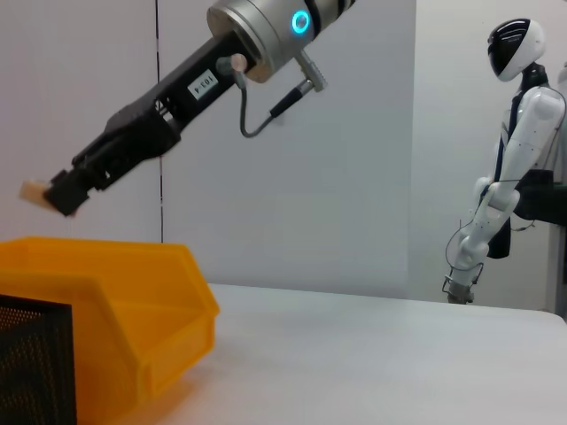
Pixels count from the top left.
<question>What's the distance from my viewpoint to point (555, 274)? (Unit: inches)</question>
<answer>84.1 inches</answer>
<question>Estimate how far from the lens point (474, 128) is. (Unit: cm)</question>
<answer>252.8 centimetres</answer>
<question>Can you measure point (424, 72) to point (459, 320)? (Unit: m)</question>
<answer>2.047 metres</answer>
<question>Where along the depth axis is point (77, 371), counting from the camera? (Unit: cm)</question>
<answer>41.3 centimetres</answer>
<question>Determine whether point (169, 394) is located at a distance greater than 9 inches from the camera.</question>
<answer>yep</answer>
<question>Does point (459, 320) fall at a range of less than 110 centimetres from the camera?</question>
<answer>yep</answer>
